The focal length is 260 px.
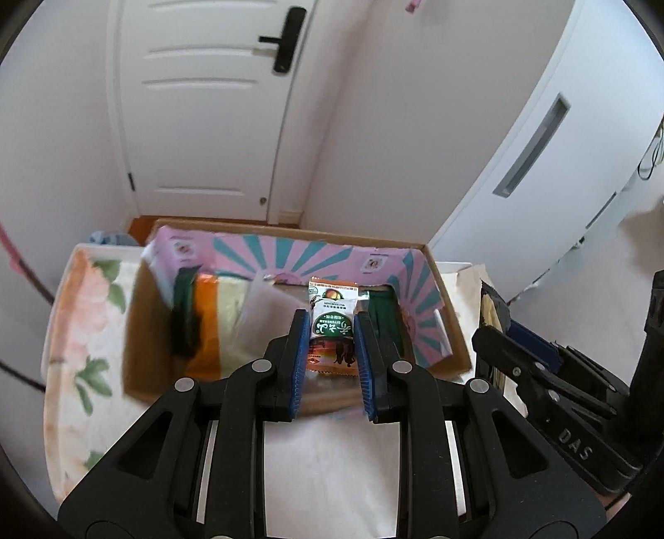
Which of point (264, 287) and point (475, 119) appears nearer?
point (264, 287)

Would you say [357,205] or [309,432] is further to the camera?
[357,205]

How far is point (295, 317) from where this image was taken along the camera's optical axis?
0.119m

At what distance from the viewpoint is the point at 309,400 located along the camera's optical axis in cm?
17.6

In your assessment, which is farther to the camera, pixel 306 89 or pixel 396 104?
pixel 306 89

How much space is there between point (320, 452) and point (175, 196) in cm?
130.3

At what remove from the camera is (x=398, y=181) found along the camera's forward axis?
49.2 centimetres

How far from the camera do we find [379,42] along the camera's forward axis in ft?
1.677

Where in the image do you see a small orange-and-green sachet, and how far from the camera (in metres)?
[333, 328], 0.125 metres

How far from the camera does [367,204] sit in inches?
24.98

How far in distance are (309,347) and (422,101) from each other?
47.8 centimetres

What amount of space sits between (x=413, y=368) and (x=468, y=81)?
41.3cm

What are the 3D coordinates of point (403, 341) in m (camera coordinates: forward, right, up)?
(0.324, 0.095, -0.097)

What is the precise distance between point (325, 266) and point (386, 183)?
1.077 feet

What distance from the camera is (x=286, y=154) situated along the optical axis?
3.427 feet

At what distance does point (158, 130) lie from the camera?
0.780 m

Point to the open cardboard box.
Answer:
[453, 328]

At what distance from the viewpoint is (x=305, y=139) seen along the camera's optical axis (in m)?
1.000

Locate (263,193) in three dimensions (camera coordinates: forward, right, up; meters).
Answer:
(1.214, -0.344, 0.378)
